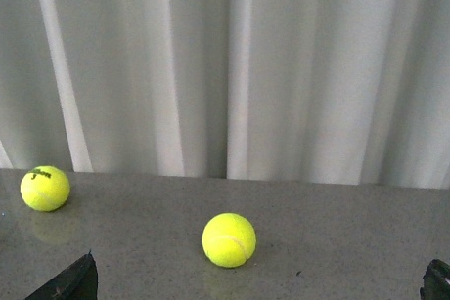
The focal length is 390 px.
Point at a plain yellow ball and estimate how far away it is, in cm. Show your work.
Location: (46, 188)
Opposite edges: (21, 189), (69, 189)
Span in the image = 69 - 21 = 48 px
True span ≈ 6.8 cm
Distance = focal length × true span / span in the image = 390 × 6.8 / 48 = 55.2 cm
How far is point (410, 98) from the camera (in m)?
0.63
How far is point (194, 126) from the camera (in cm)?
65.6
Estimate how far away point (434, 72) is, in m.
0.59
